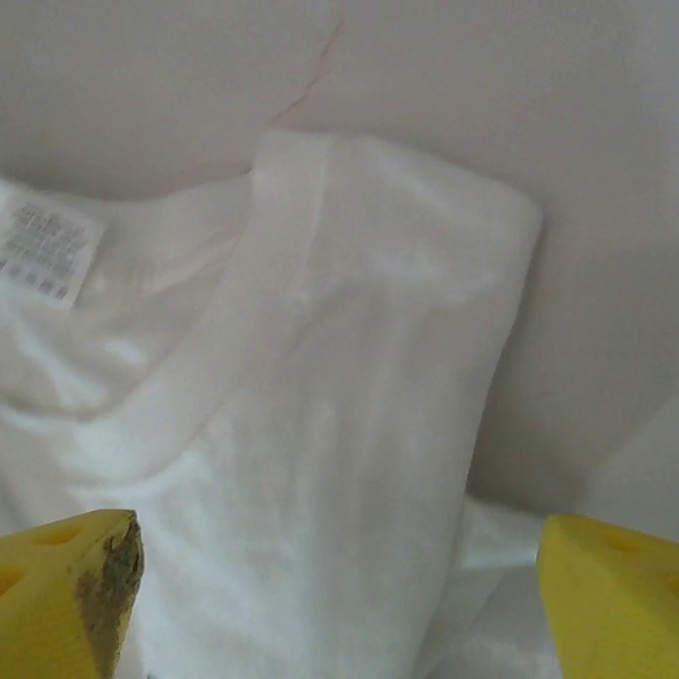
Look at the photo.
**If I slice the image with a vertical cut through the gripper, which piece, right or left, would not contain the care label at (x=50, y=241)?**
right

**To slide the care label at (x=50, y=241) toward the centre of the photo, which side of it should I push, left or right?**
left

